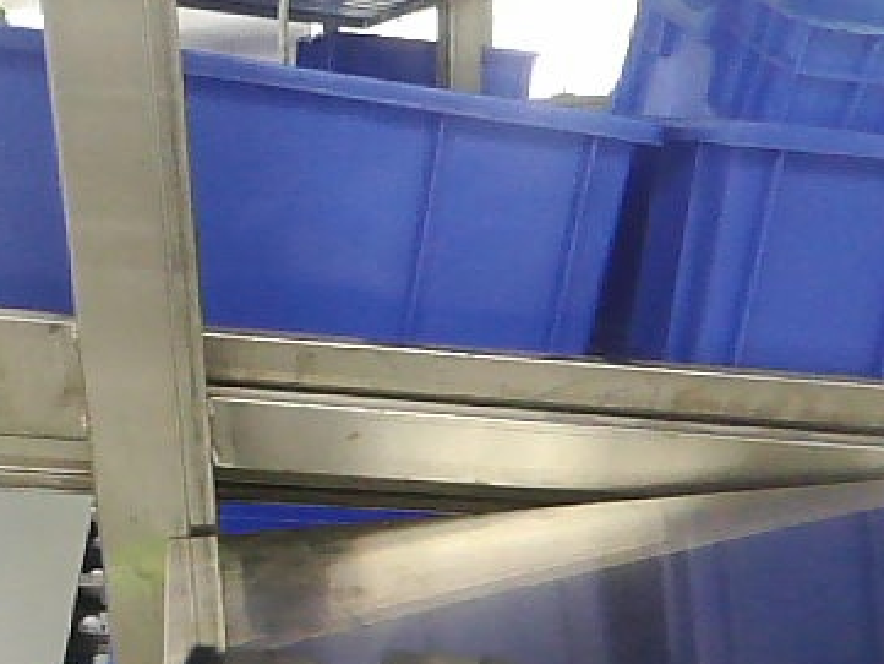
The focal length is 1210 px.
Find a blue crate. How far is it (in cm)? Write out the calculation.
Position in the image: (809, 248)
Endpoints: (858, 376), (877, 137)
Apparent size = √((877 - 858)² + (376 - 137)²) = 240 px
True size ≈ 14.4 cm
Depth = focal length × true size / apparent size = 1210 × 14.4 / 240 = 72.6 cm
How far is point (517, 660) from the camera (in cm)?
48.0
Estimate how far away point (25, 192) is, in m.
0.70
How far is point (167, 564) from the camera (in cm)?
60.0
